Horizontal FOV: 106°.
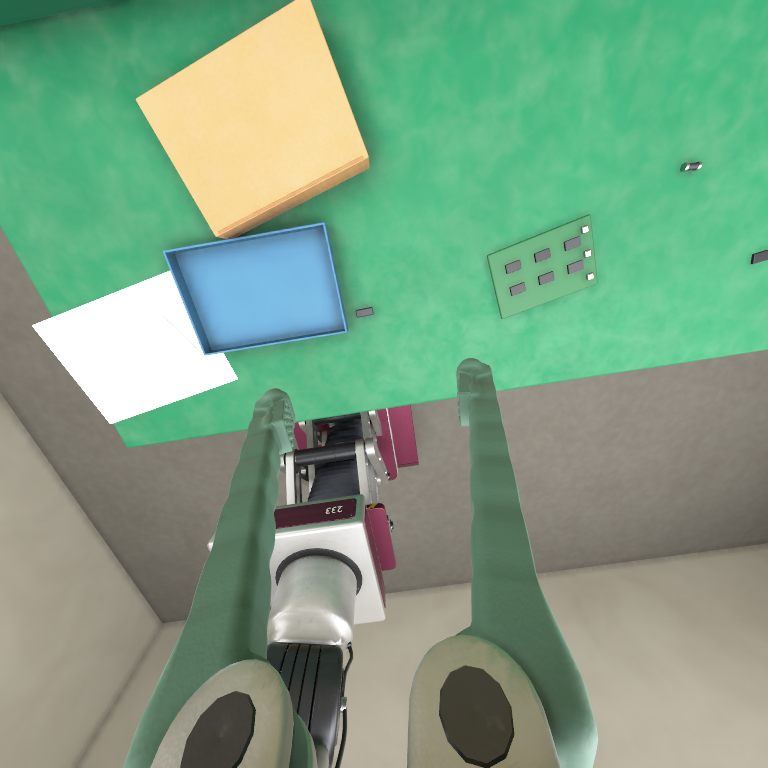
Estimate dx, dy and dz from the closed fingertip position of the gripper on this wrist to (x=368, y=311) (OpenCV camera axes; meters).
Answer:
(-0.022, -0.138, 0.360)

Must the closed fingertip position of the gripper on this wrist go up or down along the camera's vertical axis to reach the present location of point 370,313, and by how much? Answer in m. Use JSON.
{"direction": "up", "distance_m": 0.135}

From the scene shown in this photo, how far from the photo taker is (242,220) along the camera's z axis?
0.438 metres

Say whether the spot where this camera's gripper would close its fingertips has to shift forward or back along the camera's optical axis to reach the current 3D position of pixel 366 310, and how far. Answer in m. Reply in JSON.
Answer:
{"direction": "forward", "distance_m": 0.359}

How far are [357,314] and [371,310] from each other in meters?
0.027

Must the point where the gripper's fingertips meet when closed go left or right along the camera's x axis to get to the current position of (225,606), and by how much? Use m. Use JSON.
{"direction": "left", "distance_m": 0.026}

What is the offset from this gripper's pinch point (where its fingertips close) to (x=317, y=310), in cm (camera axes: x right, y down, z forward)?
(-11.7, -14.0, 36.2)

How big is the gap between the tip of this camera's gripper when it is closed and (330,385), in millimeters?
433

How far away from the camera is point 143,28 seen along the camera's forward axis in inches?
15.61

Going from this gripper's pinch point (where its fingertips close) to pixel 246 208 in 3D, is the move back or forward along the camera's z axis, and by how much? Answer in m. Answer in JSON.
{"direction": "forward", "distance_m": 0.260}

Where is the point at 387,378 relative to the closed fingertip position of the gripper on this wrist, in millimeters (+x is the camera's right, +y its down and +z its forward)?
(13, -16, 418)

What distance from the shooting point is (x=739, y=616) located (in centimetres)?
156.8

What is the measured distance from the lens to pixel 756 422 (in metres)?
1.546

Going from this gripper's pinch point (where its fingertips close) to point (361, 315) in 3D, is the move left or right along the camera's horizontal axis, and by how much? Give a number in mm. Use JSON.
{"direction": "left", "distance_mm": 36}

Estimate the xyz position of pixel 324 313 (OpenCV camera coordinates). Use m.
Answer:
(-0.110, -0.131, 0.537)

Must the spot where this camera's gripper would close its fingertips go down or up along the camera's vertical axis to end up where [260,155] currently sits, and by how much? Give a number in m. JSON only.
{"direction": "up", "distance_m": 0.328}

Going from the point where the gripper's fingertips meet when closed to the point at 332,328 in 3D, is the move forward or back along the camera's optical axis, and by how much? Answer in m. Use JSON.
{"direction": "forward", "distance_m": 0.374}

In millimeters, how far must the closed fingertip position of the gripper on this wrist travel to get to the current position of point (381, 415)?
1007
